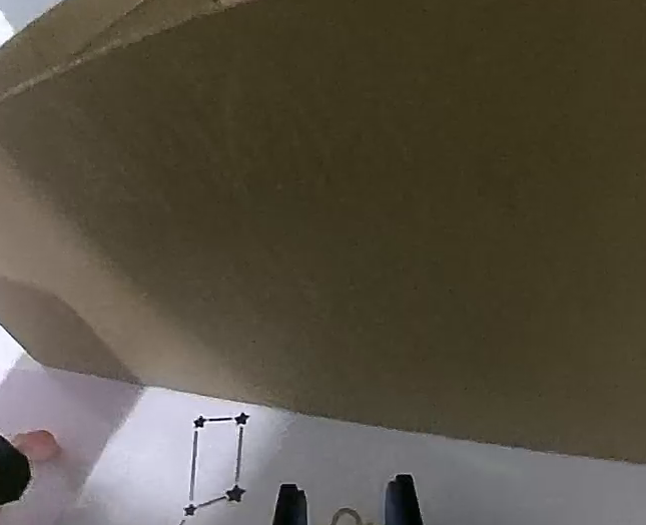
camera-to-point at column 258, row 415 distance: 17 cm.
the point at column 502, row 470 range from camera: 13 cm.
closest between the point at column 98, row 437 and the point at column 150, row 237: The point at column 150, row 237.
nearest pick (the point at column 464, row 265, the point at column 419, row 13): The point at column 419, row 13.
camera range to the point at column 112, row 188: 12 cm.
straight-line distance the point at column 112, row 188 to the point at column 419, row 13: 7 cm.
distance between the point at column 98, row 437 and the point at column 464, row 265: 15 cm.
